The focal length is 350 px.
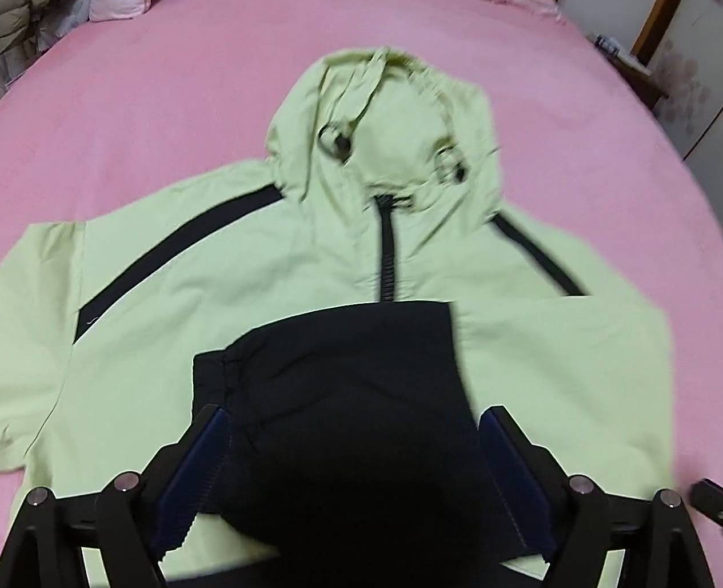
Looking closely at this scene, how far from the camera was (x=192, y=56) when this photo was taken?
503 millimetres

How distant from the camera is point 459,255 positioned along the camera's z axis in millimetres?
302

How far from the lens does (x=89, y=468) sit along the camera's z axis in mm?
184

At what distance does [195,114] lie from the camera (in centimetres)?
40.2

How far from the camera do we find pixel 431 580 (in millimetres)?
169

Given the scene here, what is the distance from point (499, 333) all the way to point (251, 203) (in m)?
0.245

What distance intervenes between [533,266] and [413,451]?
200 millimetres

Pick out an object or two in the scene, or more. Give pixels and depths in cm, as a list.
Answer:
- pink bed (135,100): 43.0 cm
- jacket (261,295): 27.1 cm

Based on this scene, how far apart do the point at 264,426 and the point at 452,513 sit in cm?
14.0

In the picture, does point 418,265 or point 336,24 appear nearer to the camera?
point 418,265

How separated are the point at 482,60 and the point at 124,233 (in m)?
0.653

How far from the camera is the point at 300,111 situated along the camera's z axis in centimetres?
33.4

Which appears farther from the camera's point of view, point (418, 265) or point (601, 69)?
point (601, 69)

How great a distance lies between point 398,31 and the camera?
576 millimetres

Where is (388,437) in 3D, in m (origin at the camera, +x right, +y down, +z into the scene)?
(0.019, 0.095, 0.223)

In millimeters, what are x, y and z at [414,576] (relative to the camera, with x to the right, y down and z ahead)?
(36, 179, 171)

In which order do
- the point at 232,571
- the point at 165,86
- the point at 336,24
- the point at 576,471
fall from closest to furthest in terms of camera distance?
the point at 232,571 → the point at 576,471 → the point at 165,86 → the point at 336,24

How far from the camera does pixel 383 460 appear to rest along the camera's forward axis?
0.213m
